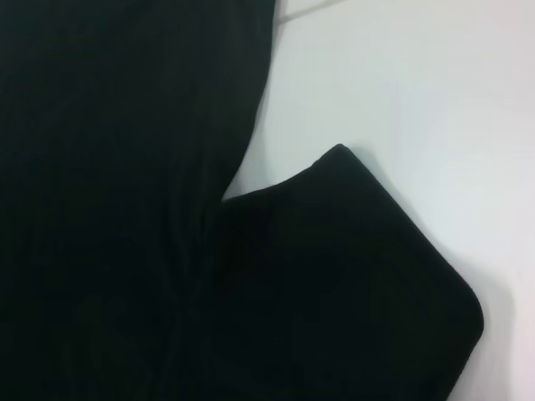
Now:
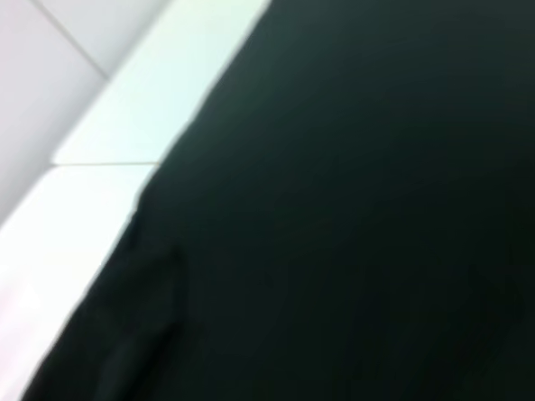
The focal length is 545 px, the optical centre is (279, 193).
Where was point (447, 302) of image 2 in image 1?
[42, 223]
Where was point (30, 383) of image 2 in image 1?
out of view
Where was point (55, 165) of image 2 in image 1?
out of view
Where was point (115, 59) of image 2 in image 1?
out of view
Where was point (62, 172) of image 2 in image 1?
out of view
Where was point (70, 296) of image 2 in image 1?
out of view
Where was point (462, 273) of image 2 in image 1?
[54, 195]
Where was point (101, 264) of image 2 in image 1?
out of view
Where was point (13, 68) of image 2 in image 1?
out of view
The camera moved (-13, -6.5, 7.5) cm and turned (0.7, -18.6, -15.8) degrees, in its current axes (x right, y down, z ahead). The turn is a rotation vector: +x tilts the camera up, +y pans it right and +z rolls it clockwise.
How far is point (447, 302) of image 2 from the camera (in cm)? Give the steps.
Same point in image 1: (42, 223)
Lens distortion: small
Without the rotation = (42, 223) rotated by (-0.7, 18.6, 15.8) degrees = (230, 190)
Parallax in x = 230 - 447 = -217 px
Pixels from centre = 230 - 279 = -49 px
Depth = (focal length · move right - pixels from centre · move ahead) / parallax = (545 · (-13) - (-49) · 7.5) / (-217) = (-7085 - (-367.5)) / (-217) = -6717.5 / (-217) = 31.0 cm
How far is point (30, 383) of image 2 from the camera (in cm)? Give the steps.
Same point in image 1: out of view, so can't triangulate
Depth by eye ≈ 46.0 cm
